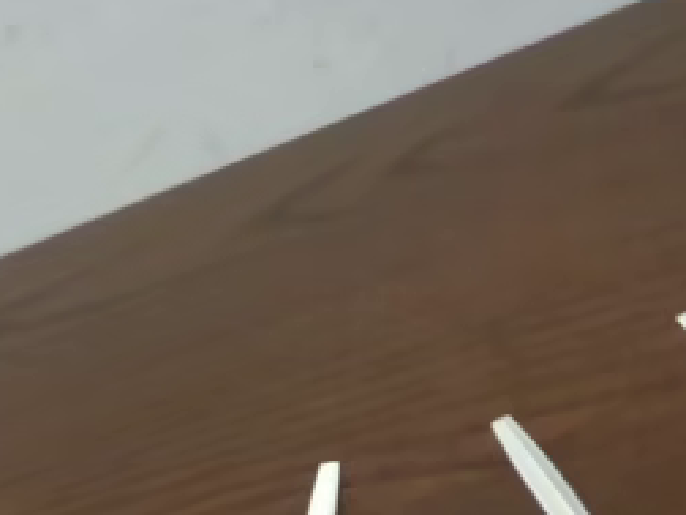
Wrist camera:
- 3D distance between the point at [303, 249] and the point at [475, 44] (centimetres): 19.8
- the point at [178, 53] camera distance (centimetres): 56.0
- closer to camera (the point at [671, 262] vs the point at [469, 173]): point at [671, 262]
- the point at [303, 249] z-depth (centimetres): 48.9
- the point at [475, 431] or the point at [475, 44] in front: point at [475, 431]
